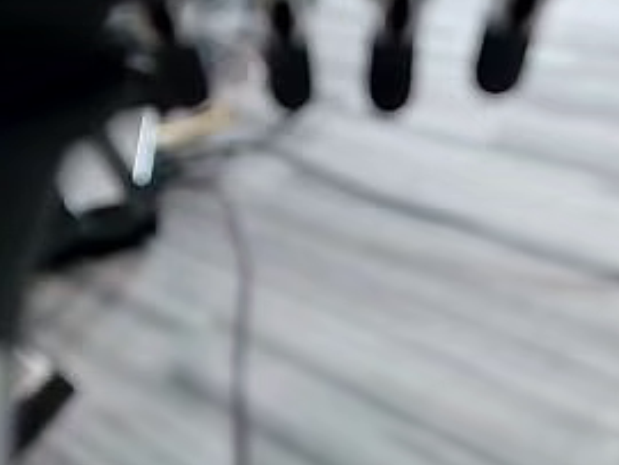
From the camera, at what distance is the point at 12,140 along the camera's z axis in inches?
2.67

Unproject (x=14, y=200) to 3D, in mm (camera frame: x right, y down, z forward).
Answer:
(-29, -3, 73)

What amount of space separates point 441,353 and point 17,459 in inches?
16.66

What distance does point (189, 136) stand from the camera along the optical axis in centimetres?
101.5

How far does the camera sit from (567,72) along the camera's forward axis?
0.909 meters

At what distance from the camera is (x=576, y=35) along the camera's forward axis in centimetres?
95.7

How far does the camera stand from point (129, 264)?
875 mm

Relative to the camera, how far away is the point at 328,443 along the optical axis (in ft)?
2.141

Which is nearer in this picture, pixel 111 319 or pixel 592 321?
pixel 592 321

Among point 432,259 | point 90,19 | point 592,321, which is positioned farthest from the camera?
point 432,259

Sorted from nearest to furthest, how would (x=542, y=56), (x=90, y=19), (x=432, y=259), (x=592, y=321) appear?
(x=90, y=19), (x=592, y=321), (x=432, y=259), (x=542, y=56)

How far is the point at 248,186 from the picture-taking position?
915 millimetres

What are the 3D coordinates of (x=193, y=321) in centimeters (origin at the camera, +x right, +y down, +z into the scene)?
(-12.4, 9.5, 78.9)

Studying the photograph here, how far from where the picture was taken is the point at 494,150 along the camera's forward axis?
2.790ft

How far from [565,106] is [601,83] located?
60mm

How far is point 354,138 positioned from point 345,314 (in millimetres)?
278

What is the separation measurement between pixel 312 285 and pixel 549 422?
0.281 m

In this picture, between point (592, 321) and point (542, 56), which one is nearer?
point (592, 321)

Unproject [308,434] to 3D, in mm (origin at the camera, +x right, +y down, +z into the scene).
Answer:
(0, 182, 664)

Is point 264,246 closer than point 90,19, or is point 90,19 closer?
point 90,19

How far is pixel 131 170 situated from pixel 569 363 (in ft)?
1.774

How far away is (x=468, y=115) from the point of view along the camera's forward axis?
2.964 feet

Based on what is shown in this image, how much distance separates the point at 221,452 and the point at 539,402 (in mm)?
290
